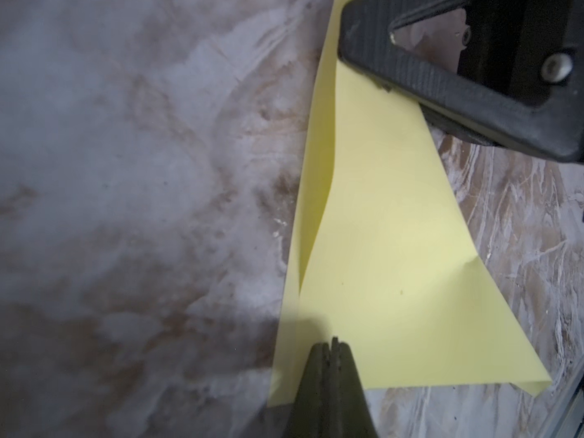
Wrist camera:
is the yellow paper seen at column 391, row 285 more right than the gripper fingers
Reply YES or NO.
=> YES
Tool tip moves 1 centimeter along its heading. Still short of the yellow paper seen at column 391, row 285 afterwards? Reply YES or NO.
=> YES
